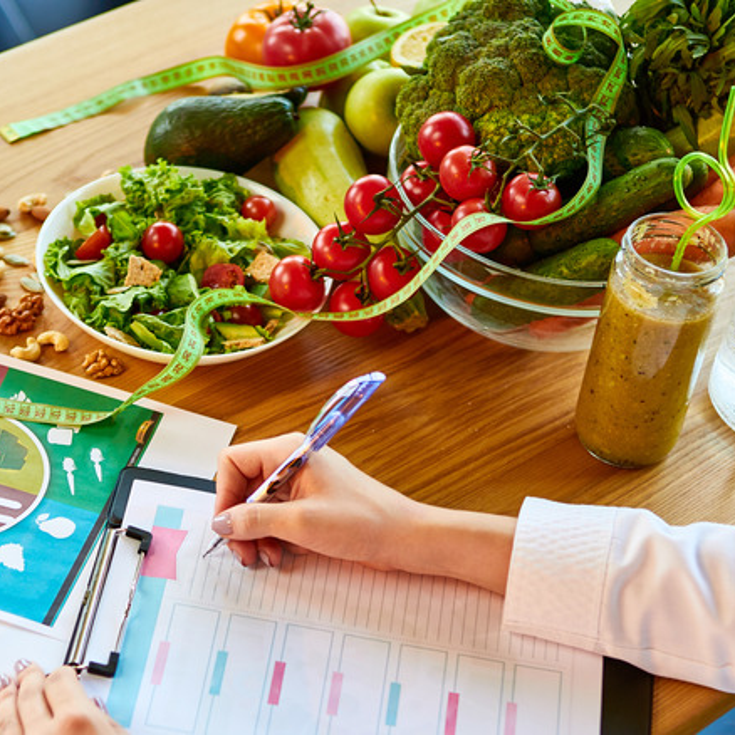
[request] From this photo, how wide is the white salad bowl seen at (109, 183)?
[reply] about 7.0 in
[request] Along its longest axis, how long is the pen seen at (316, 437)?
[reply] about 5.3 in
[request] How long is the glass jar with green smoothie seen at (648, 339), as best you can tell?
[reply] about 5.5 in
